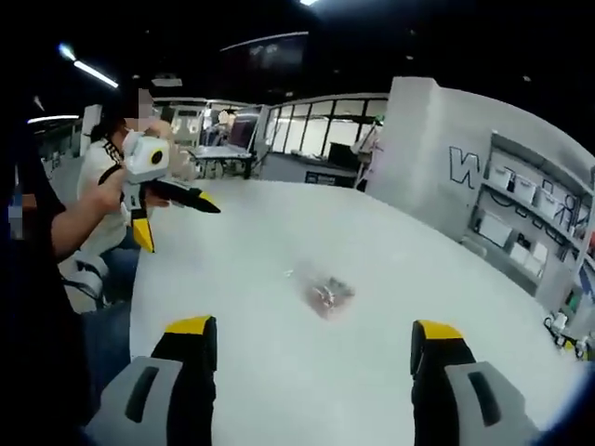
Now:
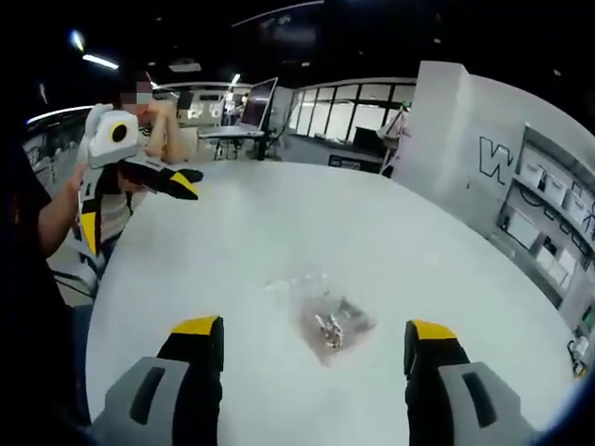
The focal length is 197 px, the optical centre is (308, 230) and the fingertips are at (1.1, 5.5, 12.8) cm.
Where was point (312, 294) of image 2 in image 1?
[311, 279]
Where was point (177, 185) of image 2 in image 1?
[203, 201]
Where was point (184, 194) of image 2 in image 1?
[209, 208]
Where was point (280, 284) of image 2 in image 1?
[286, 275]
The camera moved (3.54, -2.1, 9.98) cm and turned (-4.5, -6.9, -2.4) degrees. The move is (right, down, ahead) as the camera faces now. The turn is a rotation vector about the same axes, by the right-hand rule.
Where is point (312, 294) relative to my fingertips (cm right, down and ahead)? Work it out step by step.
Match in image 1: (311, 279)
Lens distortion: small
Corrected for the turn = (311, 279) rotated by (4.5, 6.9, 2.4) degrees = (333, 264)
Shift in y = 264 - 294 = -30 px
Pixels from centre = 264 - 230 = 34 px
Depth = (focal length * move down - pixels from centre * move ahead) / shift = (197 * (-2.1) - 34 * 9.98) / (-30) = (-413.7 - 339.32) / (-30) = -753.02 / (-30) = 25.1 cm
Right of the camera: about 0.6 cm
Down from the camera: about 8.4 cm
From the fingertips = (right, down, depth) - fingertips = (0.6, 8.4, 25.1) - (1.1, 5.5, 12.8) = (-0.5, 2.9, 12.3) cm
If I closed now, would that point be between the fingertips? no
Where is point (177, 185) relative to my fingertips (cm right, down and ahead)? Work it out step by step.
Match in image 1: (203, 201)
Lens distortion: too large to triangulate
Estimated depth: about 23.2 cm
Right of the camera: about -18.9 cm
Down from the camera: about -6.6 cm
From the fingertips = (right, down, depth) - fingertips = (-18.9, -6.6, 23.2) - (1.1, 5.5, 12.8) = (-20.0, -12.1, 10.4) cm
If I closed now, would that point be between the fingertips? no
